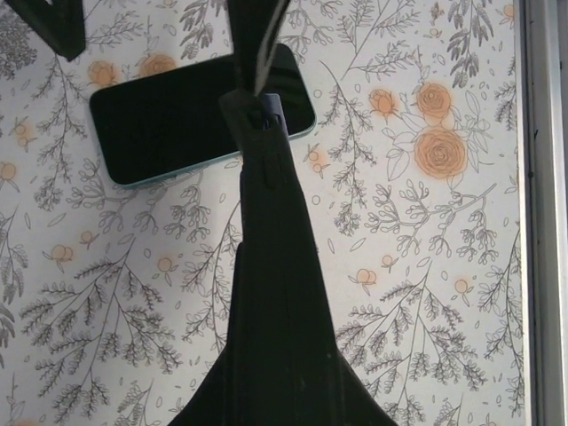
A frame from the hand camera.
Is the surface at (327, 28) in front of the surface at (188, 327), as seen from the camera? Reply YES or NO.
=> NO
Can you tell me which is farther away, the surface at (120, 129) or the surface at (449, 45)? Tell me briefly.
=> The surface at (449, 45) is the more distant one.
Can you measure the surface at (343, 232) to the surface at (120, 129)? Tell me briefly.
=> Roughly 166 mm in a straight line.
